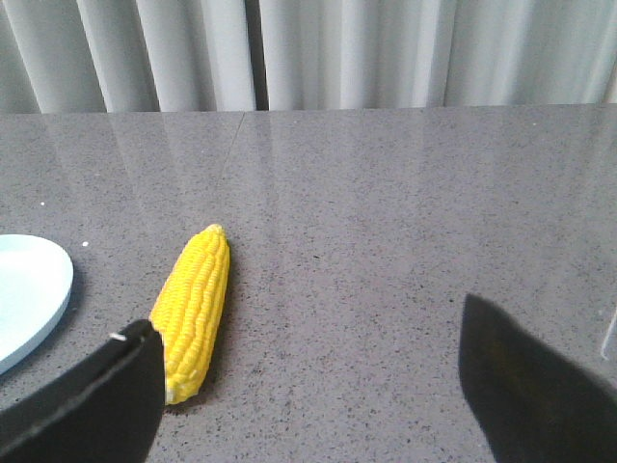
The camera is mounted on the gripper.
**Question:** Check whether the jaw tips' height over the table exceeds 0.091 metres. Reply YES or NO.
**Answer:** YES

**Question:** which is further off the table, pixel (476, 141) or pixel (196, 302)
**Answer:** pixel (196, 302)

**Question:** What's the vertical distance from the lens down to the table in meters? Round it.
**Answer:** 0.29

